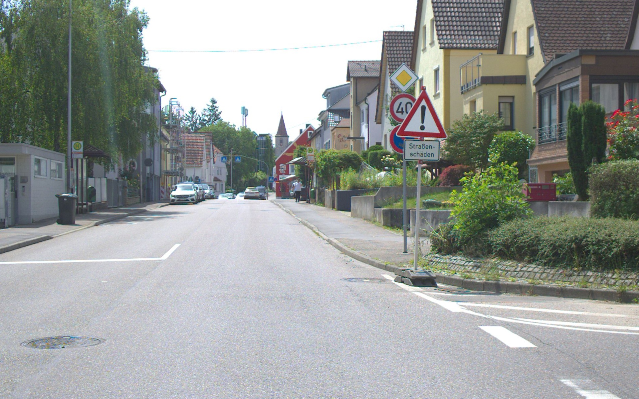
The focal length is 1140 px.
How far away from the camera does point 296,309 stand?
1331 cm

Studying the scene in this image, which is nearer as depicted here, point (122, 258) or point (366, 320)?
point (366, 320)

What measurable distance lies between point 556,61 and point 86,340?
33.3 meters

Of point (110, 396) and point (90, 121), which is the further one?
point (90, 121)

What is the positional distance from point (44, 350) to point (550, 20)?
1402 inches

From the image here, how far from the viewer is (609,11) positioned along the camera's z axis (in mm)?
43341

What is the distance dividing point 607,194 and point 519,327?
1105 cm

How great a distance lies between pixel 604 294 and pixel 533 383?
262 inches

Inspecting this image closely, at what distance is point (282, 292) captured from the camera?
15.5 metres

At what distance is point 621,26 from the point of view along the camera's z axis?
42904 mm

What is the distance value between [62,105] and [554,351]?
4114 cm

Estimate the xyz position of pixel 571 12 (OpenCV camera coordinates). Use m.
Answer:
(9.59, -6.87, 43.08)

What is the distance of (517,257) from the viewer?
1731 cm

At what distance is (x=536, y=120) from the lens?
45.2 m

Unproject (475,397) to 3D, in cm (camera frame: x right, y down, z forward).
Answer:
(111, 141, 798)

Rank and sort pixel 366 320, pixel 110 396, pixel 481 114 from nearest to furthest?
pixel 110 396
pixel 366 320
pixel 481 114

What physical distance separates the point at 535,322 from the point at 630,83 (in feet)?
70.3

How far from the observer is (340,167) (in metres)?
69.0

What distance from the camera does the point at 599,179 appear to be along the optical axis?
73.9 feet

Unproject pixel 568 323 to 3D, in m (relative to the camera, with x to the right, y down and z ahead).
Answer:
(2.67, 1.35, 12.12)

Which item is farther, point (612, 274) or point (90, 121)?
point (90, 121)

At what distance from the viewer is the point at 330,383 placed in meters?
8.50

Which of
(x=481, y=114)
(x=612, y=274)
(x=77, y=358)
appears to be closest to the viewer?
(x=77, y=358)
